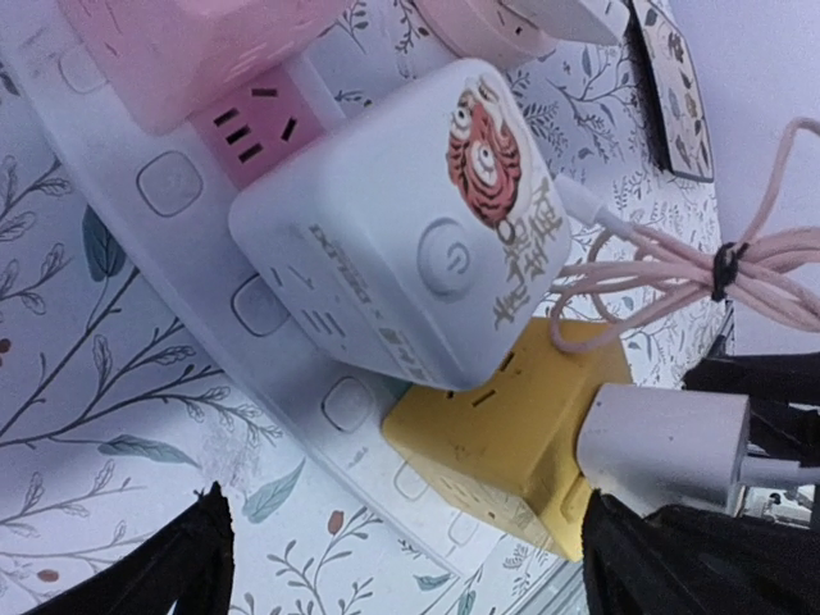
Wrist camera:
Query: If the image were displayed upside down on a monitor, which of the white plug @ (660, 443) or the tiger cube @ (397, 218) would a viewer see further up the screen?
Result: The white plug
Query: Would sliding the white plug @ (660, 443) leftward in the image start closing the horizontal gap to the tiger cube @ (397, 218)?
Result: Yes
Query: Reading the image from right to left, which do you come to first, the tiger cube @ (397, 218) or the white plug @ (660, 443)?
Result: The white plug
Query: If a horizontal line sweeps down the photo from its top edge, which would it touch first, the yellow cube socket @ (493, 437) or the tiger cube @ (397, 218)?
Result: The tiger cube
